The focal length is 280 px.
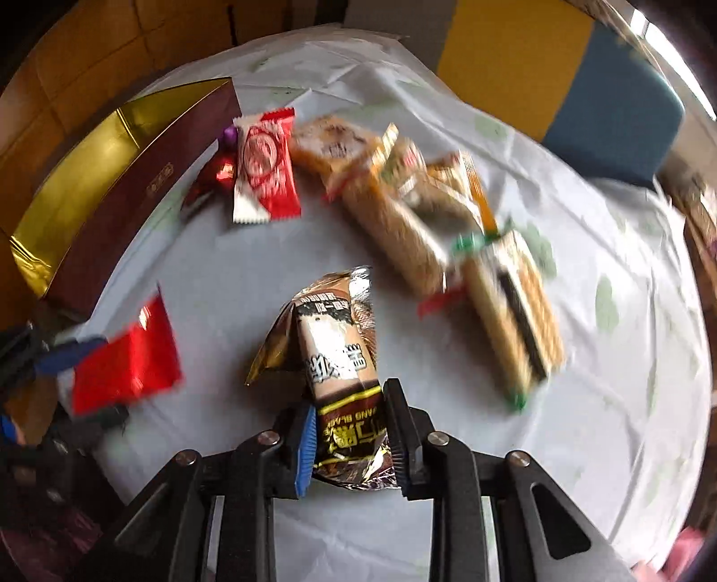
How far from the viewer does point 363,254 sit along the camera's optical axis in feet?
0.55

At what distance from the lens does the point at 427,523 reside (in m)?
0.11

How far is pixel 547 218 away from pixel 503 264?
0.441 ft

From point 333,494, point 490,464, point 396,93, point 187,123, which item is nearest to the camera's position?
point 490,464

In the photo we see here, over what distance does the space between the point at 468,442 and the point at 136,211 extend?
0.915 ft

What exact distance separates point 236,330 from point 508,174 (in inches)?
10.57

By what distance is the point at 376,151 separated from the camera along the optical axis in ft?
0.53

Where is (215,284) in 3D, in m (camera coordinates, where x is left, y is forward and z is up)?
(0.084, 0.154, 0.017)

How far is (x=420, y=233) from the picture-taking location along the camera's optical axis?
0.482 ft

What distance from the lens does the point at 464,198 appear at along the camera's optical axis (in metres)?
0.17

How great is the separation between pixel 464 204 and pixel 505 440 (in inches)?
6.12

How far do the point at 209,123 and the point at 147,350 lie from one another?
217 mm

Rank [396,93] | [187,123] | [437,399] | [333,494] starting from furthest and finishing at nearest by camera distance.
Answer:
[396,93] > [187,123] > [437,399] > [333,494]

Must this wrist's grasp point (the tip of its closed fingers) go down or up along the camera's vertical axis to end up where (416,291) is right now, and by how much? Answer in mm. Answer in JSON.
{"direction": "up", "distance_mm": 49}

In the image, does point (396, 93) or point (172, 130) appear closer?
point (172, 130)

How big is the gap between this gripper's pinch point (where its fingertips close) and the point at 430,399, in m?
0.04

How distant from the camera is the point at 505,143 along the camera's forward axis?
23.3 centimetres

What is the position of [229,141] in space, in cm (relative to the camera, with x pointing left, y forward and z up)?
(9.2, 16.2, 12.8)

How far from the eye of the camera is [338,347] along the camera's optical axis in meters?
0.10

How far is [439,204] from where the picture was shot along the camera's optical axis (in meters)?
0.17

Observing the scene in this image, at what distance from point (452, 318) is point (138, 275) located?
22.0cm

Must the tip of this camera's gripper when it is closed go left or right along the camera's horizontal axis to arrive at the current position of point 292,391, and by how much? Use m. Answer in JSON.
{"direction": "left", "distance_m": 0.032}

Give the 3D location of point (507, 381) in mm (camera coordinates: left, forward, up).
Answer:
(-94, 143, -42)

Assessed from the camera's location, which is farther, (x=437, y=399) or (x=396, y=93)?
(x=396, y=93)

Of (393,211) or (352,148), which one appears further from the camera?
(352,148)

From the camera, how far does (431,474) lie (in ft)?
0.21

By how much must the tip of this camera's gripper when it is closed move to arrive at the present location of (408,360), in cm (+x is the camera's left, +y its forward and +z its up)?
(-2.9, 1.7, 1.0)
